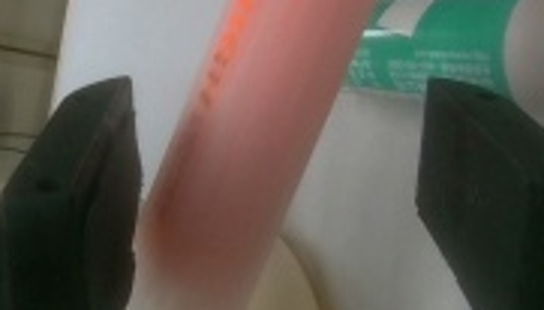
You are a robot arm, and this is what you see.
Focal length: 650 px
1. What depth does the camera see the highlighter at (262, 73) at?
Maybe 83 mm.
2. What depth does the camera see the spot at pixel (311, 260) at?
Maybe 197 mm.
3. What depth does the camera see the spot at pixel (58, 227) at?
Maybe 67 mm.
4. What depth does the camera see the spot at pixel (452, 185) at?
Maybe 94 mm.
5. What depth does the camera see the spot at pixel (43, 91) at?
Maybe 1505 mm.
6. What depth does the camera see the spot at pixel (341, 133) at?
Maybe 190 mm.
